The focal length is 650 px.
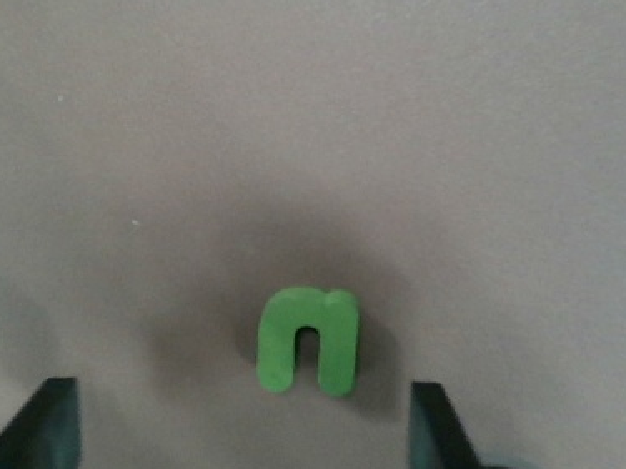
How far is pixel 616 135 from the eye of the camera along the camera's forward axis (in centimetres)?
14.7

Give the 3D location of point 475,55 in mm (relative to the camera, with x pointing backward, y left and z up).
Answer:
(-144, -37, 41)

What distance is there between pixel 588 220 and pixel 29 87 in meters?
0.136

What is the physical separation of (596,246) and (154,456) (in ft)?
0.398

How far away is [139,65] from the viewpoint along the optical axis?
0.147m

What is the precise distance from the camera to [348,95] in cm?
14.7

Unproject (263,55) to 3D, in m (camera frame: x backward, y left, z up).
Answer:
(-0.146, 0.011, 0.041)

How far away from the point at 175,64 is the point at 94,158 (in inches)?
1.20

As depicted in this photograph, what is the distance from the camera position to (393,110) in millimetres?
148

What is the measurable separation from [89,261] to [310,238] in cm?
5.5

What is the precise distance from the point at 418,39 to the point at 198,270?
76 mm

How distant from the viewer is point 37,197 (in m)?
0.155

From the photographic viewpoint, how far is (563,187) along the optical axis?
0.151 meters

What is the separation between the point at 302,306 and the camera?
0.498 feet

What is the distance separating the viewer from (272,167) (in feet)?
0.498

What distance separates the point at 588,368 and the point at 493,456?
0.032 m

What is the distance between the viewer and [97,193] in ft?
0.507

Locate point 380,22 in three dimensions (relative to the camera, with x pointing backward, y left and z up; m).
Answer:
(-0.143, -0.015, 0.048)
